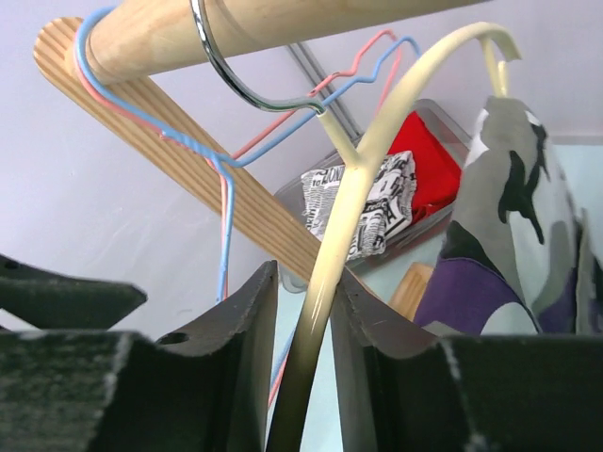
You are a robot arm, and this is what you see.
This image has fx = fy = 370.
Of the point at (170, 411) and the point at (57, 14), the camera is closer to the point at (170, 411).
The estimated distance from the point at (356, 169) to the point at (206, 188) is 9 in.
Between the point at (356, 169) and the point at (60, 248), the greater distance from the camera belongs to the point at (60, 248).
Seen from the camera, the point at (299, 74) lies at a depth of 33 in.
